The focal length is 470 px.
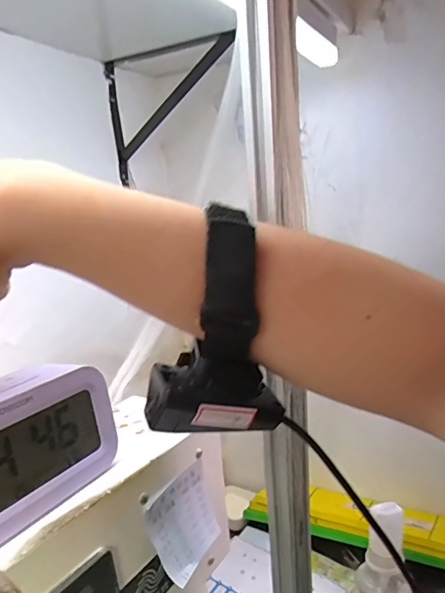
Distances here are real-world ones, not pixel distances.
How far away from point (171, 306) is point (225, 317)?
0.098 ft

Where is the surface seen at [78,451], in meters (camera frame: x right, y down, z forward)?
(-0.095, 0.105, 0.308)

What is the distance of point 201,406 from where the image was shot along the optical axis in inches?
9.13

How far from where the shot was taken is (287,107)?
11.73 inches

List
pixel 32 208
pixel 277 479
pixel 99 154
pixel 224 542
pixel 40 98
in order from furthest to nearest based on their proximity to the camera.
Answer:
pixel 99 154 > pixel 40 98 > pixel 224 542 > pixel 277 479 > pixel 32 208

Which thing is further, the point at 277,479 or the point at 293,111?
the point at 277,479

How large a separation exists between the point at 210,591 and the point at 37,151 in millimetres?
604

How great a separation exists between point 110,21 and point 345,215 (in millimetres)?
377

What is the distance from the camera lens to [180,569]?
1.113ft

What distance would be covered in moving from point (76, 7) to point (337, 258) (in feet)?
1.859

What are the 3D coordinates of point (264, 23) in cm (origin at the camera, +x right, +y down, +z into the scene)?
(2.4, -14.3, 28.2)

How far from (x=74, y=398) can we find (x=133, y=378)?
0.346 ft

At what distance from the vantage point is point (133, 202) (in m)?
0.221

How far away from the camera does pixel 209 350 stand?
22.8cm

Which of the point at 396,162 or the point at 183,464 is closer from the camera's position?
the point at 183,464

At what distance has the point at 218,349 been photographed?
231 mm

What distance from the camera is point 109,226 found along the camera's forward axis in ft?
0.717

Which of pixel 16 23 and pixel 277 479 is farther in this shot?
pixel 16 23

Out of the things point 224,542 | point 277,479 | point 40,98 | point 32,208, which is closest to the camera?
point 32,208

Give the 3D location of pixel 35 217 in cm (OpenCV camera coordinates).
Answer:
(-7.8, -3.1, 21.4)

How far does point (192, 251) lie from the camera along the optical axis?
217mm

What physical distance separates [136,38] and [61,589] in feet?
2.012

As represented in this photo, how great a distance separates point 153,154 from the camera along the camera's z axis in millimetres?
814
